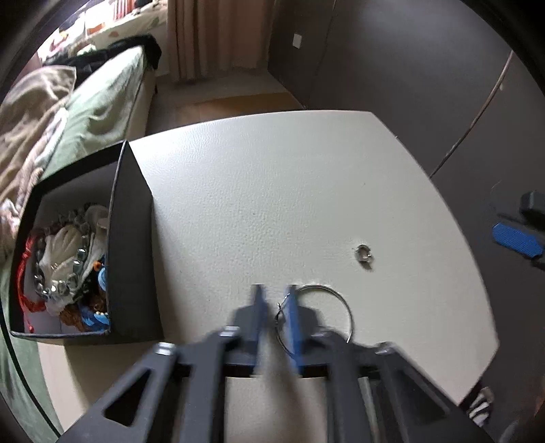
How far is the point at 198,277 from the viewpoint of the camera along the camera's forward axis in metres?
0.127

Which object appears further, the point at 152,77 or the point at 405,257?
the point at 152,77

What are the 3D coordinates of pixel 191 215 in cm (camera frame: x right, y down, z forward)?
(-6.0, -1.5, 14.6)

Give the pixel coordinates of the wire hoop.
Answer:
(341, 303)

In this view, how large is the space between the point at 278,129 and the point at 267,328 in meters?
0.187

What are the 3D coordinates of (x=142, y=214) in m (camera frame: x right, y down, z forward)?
(-0.089, -0.015, 0.122)

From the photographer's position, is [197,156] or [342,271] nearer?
[342,271]

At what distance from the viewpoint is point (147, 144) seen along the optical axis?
0.175 metres

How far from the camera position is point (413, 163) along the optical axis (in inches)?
7.98

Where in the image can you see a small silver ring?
(363,254)

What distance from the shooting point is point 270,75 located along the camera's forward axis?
1.193 metres

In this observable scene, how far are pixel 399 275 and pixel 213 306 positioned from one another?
137mm

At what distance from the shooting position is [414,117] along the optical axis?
443mm

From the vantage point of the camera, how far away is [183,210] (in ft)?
0.482

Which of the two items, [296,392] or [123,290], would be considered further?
[296,392]

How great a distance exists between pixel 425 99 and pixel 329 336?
657 millimetres

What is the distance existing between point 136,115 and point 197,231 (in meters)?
0.721

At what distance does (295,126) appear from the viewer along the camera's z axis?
0.205m

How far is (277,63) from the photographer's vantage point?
3.488 ft
